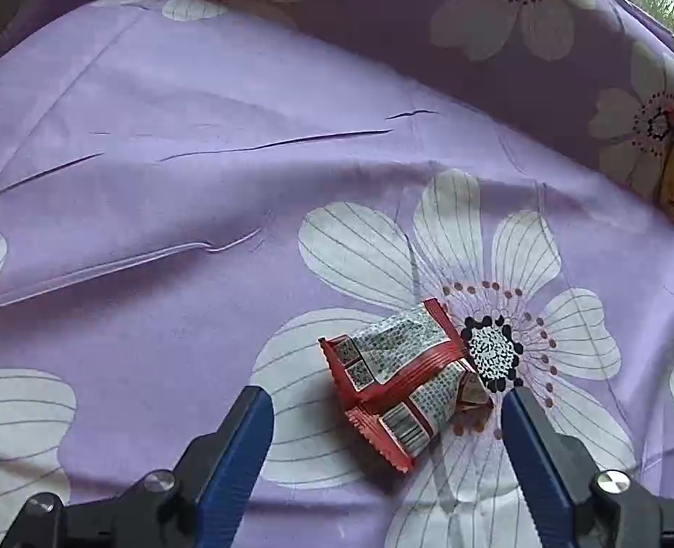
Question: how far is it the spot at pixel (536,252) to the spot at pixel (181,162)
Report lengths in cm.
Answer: 23.8 centimeters

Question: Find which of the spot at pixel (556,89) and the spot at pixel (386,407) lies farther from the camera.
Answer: The spot at pixel (556,89)

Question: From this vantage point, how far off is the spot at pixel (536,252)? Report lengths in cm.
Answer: 28.9 centimeters

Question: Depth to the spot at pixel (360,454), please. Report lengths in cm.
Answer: 16.5 centimeters

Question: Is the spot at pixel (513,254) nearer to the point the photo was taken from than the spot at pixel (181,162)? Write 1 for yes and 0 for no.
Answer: 0

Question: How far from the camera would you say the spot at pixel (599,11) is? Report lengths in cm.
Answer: 39.6 centimeters

